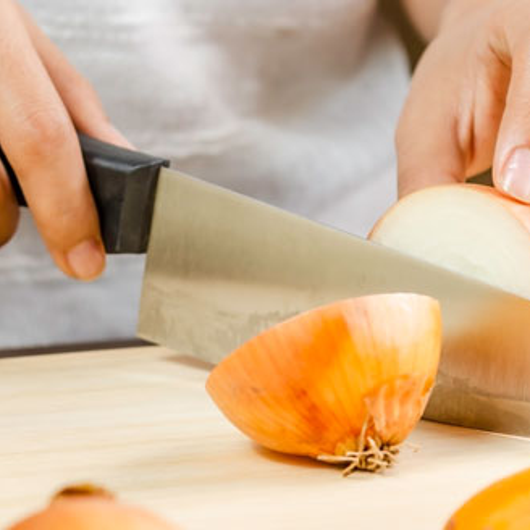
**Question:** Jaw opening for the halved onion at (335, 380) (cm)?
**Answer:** That'd be about 7.4 cm.

